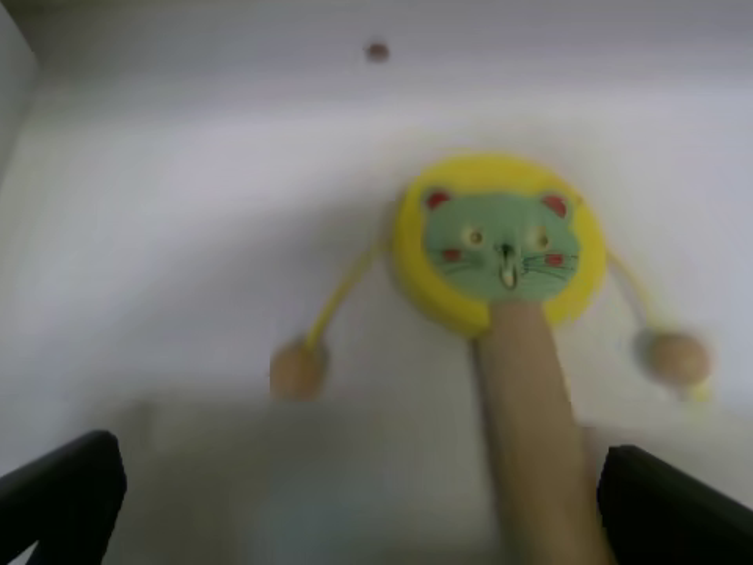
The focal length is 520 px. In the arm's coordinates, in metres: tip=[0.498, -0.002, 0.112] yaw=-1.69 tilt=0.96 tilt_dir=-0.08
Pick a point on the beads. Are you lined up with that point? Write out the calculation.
Beads: at (292, 369)
Where the gripper would land if lowered vertically: (371, 456)
Offset right in the image: about -0.019 m
Offset up in the image: about 0.020 m
Image right, in the arm's axes = (cos(yaw), sin(yaw)) = (cos(-1.69), sin(-1.69)) = (-0.119, -0.993)
Image up, in the arm's axes = (-sin(yaw), cos(yaw)) = (0.993, -0.119)
Move = offset right * image right + offset up * image up = -0.019 * (-0.119, -0.993) + 0.020 * (0.993, -0.119) = (0.022, 0.016) m
Goal = tip + move = (0.498, -0.002) + (0.022, 0.016) = (0.520, 0.014) m
Length of the move = sqrt(0.022^2 + 0.016^2) = 0.027 m
Lined up (within 0.02 m)? 0.027 >= 0.02, so no
